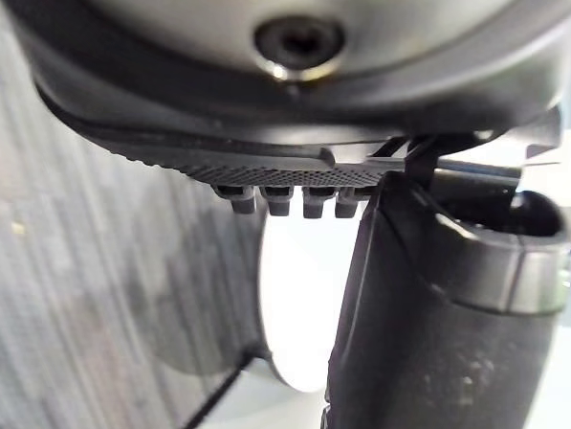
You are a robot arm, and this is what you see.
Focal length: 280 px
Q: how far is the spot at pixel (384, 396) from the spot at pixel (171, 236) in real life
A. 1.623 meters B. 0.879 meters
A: B
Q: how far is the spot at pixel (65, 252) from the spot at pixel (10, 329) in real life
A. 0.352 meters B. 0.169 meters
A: B
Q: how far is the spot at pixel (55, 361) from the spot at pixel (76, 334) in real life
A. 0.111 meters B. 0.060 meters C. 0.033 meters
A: B
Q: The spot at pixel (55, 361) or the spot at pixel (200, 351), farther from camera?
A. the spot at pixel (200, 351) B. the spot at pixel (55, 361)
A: A
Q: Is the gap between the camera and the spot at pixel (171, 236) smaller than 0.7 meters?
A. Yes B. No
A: B
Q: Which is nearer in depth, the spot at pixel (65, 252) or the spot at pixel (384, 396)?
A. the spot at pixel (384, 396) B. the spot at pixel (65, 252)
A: A
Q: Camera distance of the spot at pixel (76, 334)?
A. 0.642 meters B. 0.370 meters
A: A
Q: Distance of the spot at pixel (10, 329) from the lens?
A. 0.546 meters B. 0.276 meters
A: A
